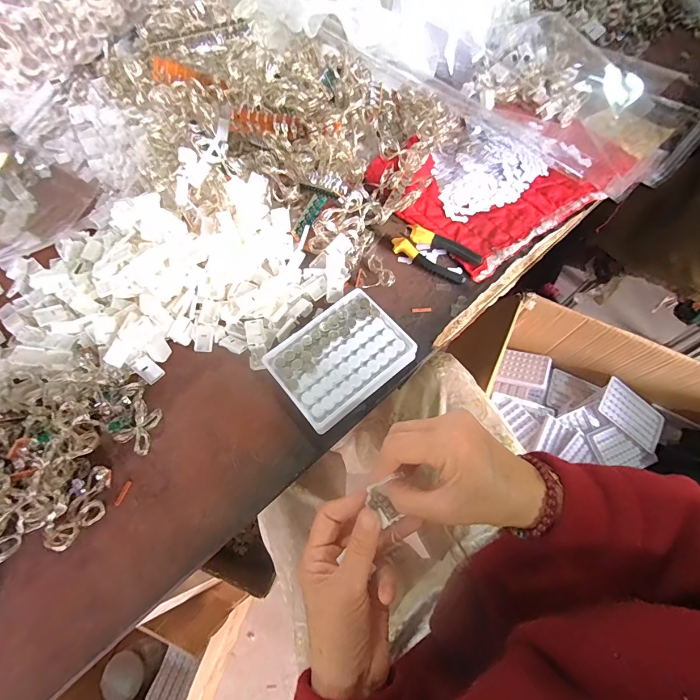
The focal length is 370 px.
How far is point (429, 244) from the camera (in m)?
0.431
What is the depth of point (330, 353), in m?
0.367
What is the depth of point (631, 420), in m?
0.711
